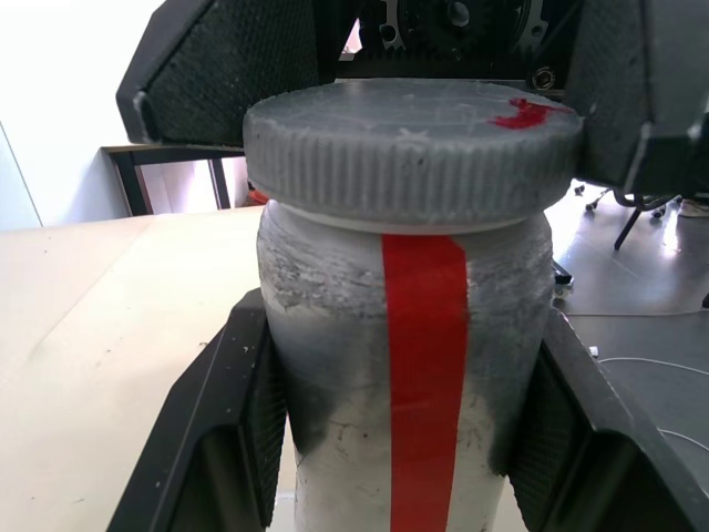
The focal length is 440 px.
Measured from the camera, the surface at (478, 420) is 64 millimeters away.
Of the surface at (274, 446) and the surface at (34, 386), the one farther from the camera is the surface at (34, 386).
A straight line from the jar seen at (404, 377) to the surface at (271, 425) would be 26 millimeters long.
The camera sees the jar seen at (404, 377) at a depth of 59 millimeters.
The camera is separated from the surface at (119, 294) by 425 millimeters.
